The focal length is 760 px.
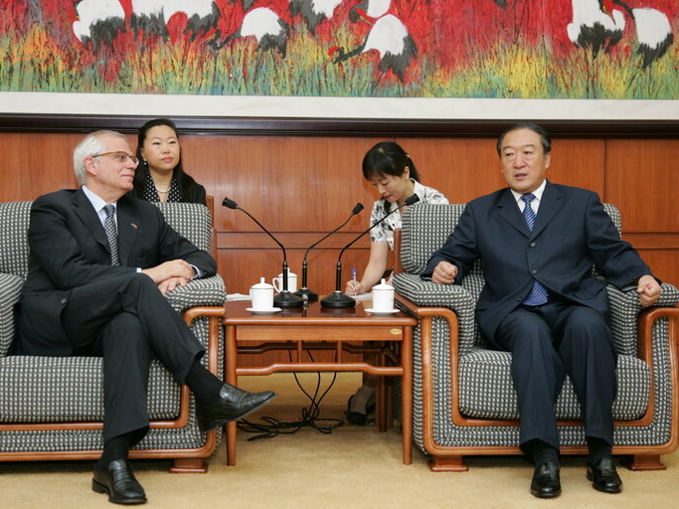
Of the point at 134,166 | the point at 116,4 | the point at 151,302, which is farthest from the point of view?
the point at 116,4

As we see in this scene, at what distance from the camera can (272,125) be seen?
4192mm

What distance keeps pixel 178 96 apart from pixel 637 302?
2.70 m

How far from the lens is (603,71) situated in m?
4.33

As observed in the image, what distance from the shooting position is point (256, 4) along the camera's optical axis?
4168 millimetres

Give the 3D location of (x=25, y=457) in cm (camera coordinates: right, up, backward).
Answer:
(-97, -63, -232)

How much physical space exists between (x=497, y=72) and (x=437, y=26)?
0.42 m

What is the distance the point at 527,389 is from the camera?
7.48 feet

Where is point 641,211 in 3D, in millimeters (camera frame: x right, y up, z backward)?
(1756, 251, -4412)

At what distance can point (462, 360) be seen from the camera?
95.7 inches

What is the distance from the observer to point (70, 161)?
13.7ft

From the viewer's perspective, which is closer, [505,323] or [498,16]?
[505,323]

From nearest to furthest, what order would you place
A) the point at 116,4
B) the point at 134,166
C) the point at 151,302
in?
the point at 151,302 < the point at 134,166 < the point at 116,4

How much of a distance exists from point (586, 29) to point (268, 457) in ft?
10.2

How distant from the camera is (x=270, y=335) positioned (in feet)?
8.04

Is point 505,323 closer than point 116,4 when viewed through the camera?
Yes

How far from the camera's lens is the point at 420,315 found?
2.44 m

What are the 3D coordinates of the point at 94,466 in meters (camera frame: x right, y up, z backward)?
(-0.73, -0.63, -2.25)

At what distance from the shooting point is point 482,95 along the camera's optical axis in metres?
4.29

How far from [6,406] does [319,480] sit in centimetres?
98

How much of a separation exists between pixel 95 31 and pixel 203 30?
0.58 m

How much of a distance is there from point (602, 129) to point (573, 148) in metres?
0.19
